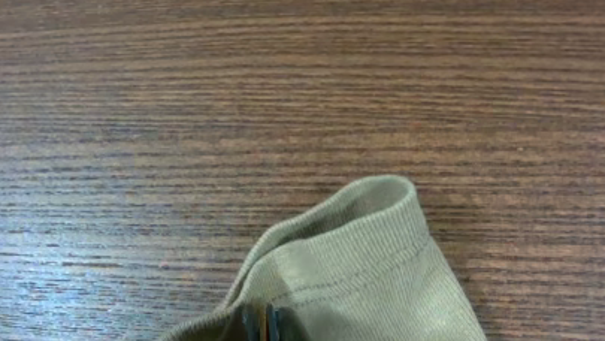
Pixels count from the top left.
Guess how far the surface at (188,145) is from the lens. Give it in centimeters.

Roughly 13.6 centimeters

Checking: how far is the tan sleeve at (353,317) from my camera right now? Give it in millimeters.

Roughly 116 millimeters

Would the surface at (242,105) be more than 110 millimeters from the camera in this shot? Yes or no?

Yes

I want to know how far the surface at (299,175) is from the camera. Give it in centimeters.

Roughly 12.8 centimeters

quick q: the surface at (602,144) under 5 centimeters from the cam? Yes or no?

No

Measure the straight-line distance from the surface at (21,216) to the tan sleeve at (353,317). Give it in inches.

Roughly 3.9 inches

